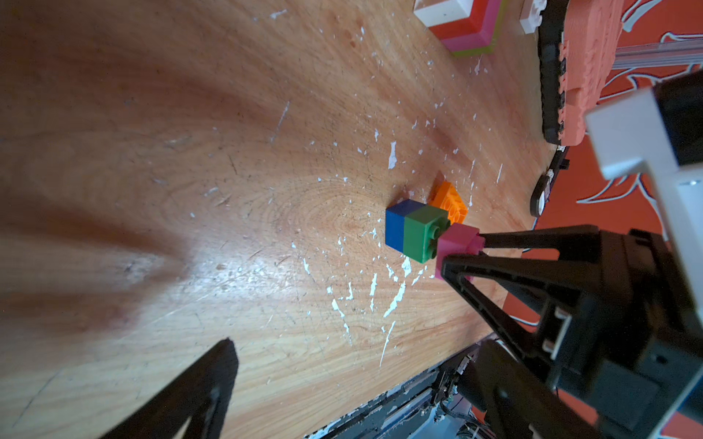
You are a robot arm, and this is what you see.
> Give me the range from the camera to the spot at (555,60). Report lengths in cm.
about 33.7cm
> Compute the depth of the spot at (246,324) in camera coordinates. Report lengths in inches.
about 5.5in
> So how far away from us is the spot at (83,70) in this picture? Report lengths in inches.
about 3.0in
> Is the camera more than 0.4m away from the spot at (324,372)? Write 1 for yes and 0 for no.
0
